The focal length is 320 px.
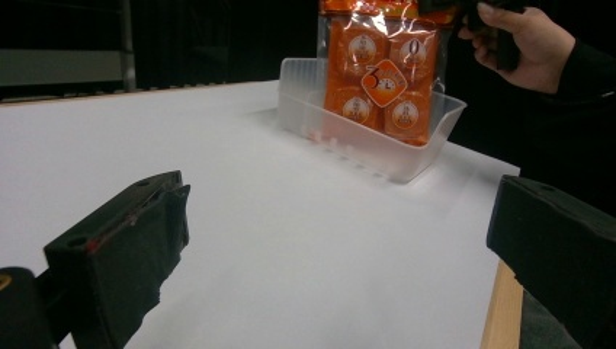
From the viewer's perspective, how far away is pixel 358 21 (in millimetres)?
417

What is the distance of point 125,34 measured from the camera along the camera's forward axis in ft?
5.048

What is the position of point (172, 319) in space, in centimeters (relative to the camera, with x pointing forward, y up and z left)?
(17.4, -8.1, 7.5)

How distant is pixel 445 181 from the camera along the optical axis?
1.339ft

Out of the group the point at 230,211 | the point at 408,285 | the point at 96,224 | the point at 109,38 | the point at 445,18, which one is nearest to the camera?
the point at 96,224

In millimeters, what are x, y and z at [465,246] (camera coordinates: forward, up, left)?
(291, -67, -148)

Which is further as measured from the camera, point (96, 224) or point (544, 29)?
point (544, 29)

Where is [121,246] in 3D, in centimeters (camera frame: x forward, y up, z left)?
(6.3, -1.5, 3.7)

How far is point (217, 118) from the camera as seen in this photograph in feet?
1.450

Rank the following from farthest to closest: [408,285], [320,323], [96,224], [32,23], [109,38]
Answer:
[109,38] > [32,23] > [408,285] > [320,323] > [96,224]

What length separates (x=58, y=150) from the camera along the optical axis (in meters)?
0.295

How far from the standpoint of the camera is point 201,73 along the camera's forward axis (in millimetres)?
2468

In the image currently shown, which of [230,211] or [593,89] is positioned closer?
[230,211]

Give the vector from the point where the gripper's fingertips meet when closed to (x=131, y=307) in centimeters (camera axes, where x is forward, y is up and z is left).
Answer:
(-4.5, -2.2, 4.8)

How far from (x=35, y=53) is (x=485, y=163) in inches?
69.46

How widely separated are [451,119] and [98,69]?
69.19 inches

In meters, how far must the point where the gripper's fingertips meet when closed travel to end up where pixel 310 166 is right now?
0.257

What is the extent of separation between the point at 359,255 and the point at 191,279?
0.127 metres

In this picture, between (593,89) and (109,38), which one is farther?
(109,38)

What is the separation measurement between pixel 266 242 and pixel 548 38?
0.394 m

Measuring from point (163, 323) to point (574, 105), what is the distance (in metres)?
0.479

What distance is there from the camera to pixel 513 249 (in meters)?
0.085

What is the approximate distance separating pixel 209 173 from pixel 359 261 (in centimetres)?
16.8

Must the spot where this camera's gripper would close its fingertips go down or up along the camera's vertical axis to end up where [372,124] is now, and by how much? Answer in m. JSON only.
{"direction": "up", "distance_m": 0.075}

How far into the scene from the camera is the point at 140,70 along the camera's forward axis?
2193 mm

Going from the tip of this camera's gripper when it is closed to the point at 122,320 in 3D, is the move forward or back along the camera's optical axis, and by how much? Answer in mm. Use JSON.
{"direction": "back", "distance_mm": 48}

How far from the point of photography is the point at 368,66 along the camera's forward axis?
16.58 inches
